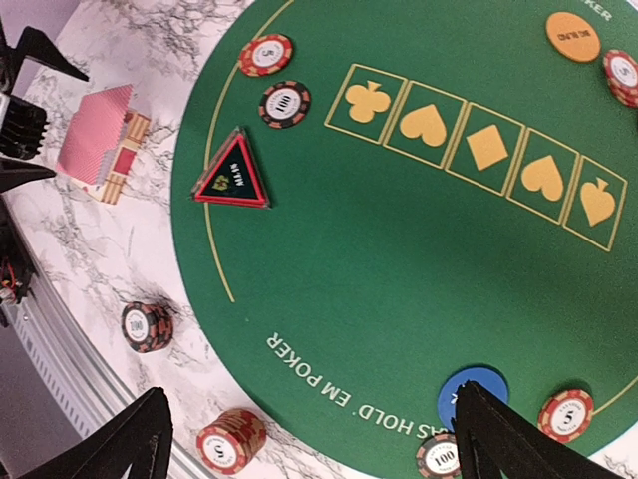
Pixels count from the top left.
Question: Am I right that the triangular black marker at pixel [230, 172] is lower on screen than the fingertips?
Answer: No.

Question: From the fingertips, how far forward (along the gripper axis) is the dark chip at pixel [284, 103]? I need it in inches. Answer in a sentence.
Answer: The remaining forward travel before the fingers are even with the dark chip at pixel [284, 103] is 8.0 in.

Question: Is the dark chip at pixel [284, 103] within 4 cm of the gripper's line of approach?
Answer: No

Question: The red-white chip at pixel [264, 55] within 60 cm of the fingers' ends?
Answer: Yes

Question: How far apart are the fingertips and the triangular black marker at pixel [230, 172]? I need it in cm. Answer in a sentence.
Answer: Distance from the claw tips to the triangular black marker at pixel [230, 172] is estimated at 19.7 cm.

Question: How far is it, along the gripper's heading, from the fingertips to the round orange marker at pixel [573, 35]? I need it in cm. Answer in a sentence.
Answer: Ignoring sideways offset, the round orange marker at pixel [573, 35] is ahead of the fingertips along the gripper's axis by 17.2 cm.

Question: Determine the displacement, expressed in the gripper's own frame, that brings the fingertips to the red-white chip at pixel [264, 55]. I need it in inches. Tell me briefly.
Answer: Shift 1.5 in left, 4.3 in up and 9.1 in forward.

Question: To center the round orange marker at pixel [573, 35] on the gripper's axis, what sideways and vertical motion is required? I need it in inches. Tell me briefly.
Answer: You'd move 8.2 in right and 5.9 in up.

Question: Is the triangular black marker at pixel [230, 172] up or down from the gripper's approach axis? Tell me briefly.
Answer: You'd move up.

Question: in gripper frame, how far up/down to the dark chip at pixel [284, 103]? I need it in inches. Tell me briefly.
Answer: Go 2.8 in up.

